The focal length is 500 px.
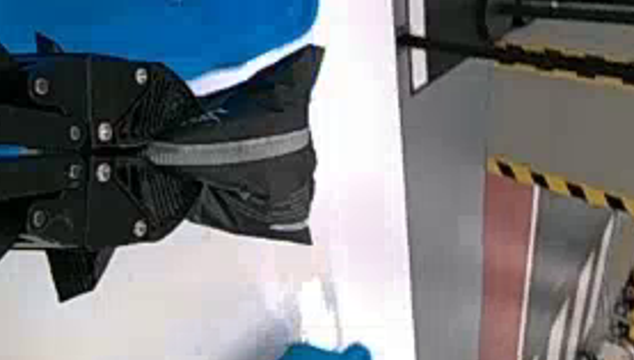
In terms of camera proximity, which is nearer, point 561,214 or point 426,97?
point 426,97

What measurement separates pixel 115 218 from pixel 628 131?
2.424 metres

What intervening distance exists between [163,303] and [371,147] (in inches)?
10.20

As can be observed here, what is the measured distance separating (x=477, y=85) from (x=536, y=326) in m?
3.235

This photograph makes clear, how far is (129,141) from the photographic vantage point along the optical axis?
16.5cm

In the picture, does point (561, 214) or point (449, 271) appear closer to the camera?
point (449, 271)

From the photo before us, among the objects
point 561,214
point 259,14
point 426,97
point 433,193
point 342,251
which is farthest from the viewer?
point 561,214

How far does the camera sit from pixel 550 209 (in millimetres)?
3916

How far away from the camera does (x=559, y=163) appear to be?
7.840ft

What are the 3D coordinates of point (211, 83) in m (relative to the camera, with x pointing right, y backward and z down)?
(-0.075, -0.359, -0.069)

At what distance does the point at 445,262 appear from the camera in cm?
269.6

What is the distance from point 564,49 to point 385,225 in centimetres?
204.3

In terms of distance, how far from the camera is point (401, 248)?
64.2cm

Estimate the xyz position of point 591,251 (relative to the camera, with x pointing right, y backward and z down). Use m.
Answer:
(3.287, -5.709, 0.855)

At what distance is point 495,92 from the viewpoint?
2.468 meters

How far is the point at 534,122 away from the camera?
2.385 metres

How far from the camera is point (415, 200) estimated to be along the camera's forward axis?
2.240 metres

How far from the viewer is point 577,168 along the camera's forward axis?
7.652 ft

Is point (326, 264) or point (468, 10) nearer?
point (326, 264)

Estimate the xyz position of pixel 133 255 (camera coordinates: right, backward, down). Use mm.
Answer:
(-127, -360, 52)

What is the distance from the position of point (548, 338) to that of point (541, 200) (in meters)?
2.234

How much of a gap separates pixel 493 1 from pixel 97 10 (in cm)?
227.0

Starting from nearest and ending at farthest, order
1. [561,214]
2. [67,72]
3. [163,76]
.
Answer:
1. [67,72]
2. [163,76]
3. [561,214]
